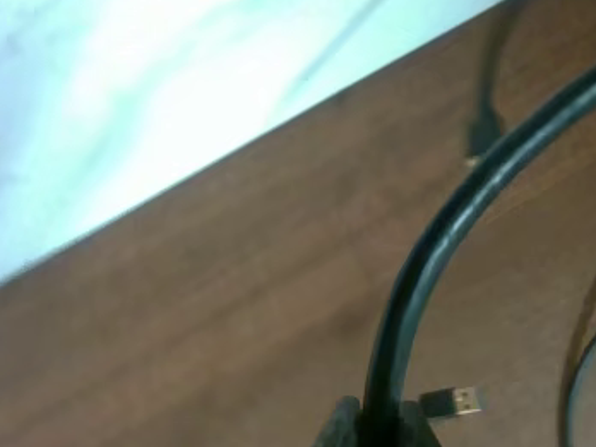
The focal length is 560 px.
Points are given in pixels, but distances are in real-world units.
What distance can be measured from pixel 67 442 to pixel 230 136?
25.3 centimetres

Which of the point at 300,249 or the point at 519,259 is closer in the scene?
the point at 519,259

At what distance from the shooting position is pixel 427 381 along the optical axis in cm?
36.9

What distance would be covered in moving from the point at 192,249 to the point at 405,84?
0.207 meters

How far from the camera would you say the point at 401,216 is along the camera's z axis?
0.403 meters

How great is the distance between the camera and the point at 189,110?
384mm

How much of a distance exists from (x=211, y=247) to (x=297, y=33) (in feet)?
0.568

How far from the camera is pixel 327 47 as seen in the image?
0.384 metres

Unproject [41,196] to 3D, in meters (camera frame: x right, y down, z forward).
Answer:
(-0.168, -0.018, 0.401)

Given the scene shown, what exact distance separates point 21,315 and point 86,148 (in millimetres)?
172

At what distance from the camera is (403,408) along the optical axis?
0.085m

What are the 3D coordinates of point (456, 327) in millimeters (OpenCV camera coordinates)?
(109, 72, 372)

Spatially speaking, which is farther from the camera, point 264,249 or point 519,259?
point 264,249

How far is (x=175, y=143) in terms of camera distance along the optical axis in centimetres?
40.9

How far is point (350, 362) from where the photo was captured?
1.270ft

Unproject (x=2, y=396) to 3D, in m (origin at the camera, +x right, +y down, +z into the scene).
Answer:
(-0.220, 0.131, 0.457)

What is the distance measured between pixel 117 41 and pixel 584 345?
336 millimetres

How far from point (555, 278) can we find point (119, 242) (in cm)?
33.1

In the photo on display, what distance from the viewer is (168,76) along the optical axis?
34.6cm

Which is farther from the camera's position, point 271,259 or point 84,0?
point 271,259

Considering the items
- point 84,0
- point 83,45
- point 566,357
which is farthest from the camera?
point 566,357

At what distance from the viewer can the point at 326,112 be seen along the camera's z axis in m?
0.440

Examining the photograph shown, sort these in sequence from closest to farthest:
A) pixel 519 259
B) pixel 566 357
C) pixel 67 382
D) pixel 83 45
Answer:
1. pixel 83 45
2. pixel 566 357
3. pixel 519 259
4. pixel 67 382
